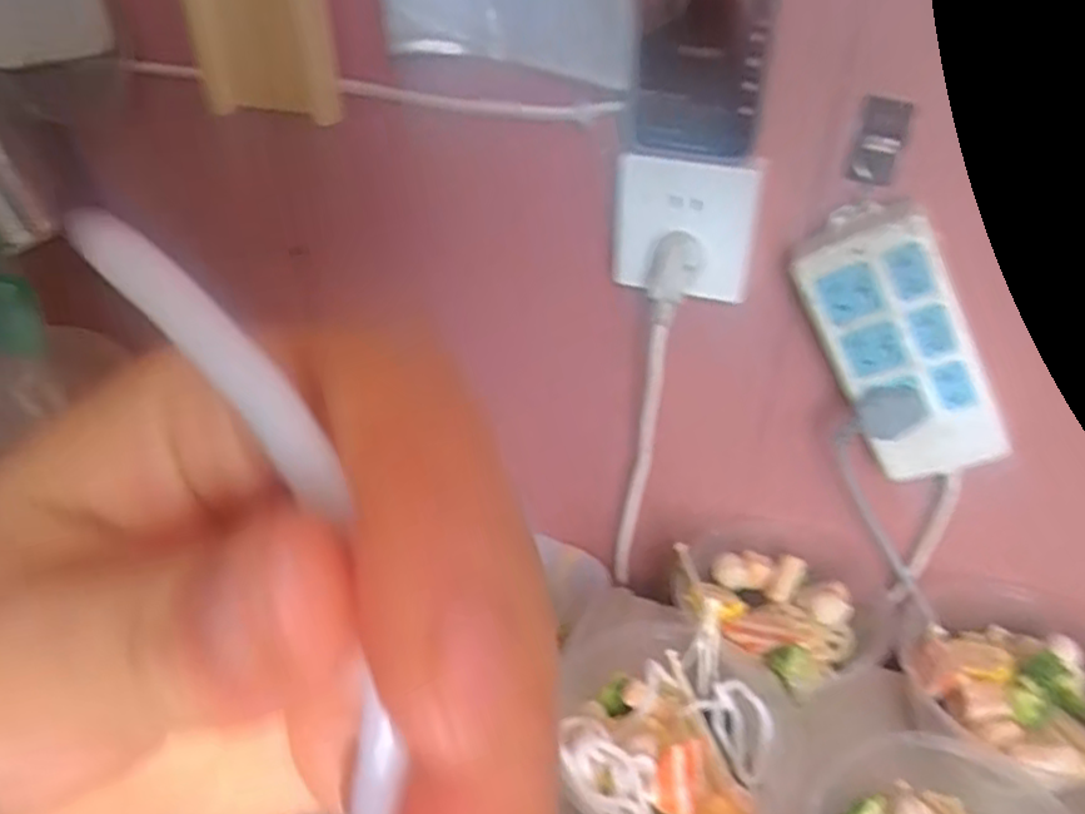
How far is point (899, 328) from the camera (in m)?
0.494
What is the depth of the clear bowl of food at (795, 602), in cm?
60.8
